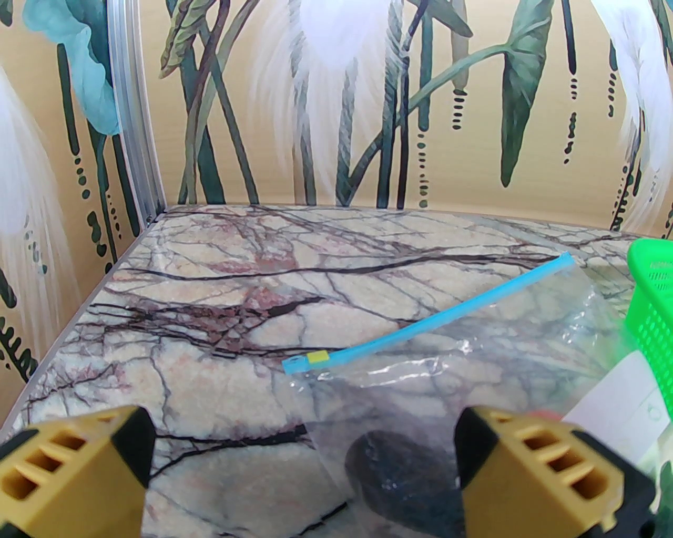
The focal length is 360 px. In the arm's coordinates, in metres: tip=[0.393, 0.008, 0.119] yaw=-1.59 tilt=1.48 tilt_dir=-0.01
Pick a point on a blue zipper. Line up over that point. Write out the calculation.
Blue zipper: pixel (295, 365)
Where the gripper would land: (303, 515)
Gap right in the picture ≈ -0.002 m
Gap up in the picture ≈ 0.112 m
Picture right, in the arm's axes = (cos(yaw), sin(yaw)) = (cos(-1.59), sin(-1.59)) = (-0.019, -1.000)
Picture up, in the arm's axes = (-sin(yaw), cos(yaw)) = (1.000, -0.019)
Move = gap right * picture right + gap up * picture up = -0.002 * (-0.019, -1.000) + 0.112 * (1.000, -0.019) = (0.112, 0.000) m
Goal = tip + move = (0.393, 0.008) + (0.112, 0.000) = (0.505, 0.008) m
Distance to move = sqrt(0.112^2 + 0.000^2) = 0.112 m
Lined up to begin with (within 0.02 m)? 0.112 >= 0.02, so no
